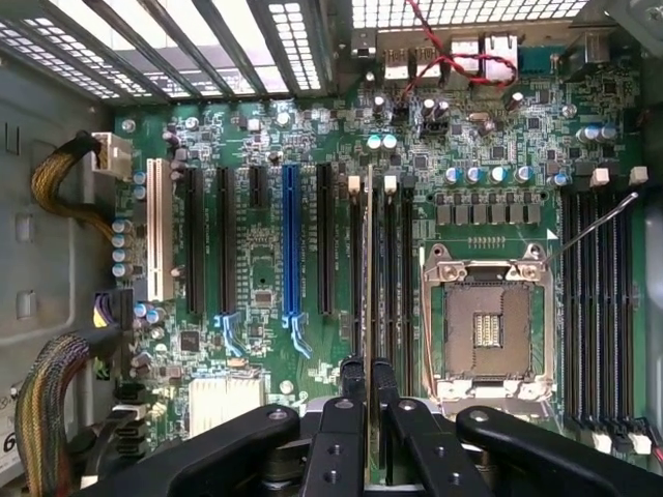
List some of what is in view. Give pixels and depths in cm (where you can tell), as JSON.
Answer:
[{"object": "board", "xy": [263, 274], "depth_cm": 25.2}, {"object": "ram", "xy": [369, 260]}, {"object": "socket", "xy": [487, 327], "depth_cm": 24.0}]

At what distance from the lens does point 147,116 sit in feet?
0.846

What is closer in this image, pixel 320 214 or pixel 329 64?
pixel 329 64

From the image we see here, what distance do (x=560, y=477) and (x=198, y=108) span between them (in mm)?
257

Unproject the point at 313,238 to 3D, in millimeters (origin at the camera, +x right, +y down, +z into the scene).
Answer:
(-11, -9, 249)

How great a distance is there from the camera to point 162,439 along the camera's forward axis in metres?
0.257

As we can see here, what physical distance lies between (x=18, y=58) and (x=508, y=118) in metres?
0.260

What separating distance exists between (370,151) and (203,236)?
115 millimetres

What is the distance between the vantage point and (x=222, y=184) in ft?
0.805

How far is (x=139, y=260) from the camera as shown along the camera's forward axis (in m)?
0.257

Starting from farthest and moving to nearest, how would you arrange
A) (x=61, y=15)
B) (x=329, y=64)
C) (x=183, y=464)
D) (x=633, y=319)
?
(x=633, y=319), (x=329, y=64), (x=61, y=15), (x=183, y=464)

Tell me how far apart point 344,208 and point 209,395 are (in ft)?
0.454

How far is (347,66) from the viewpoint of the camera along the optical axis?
24.1 centimetres

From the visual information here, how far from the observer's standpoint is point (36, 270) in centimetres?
20.7

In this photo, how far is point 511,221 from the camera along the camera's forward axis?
235 millimetres

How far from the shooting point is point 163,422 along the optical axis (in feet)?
0.844

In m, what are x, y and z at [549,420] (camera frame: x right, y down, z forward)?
(0.127, 0.098, 0.235)

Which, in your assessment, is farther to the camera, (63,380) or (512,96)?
(512,96)
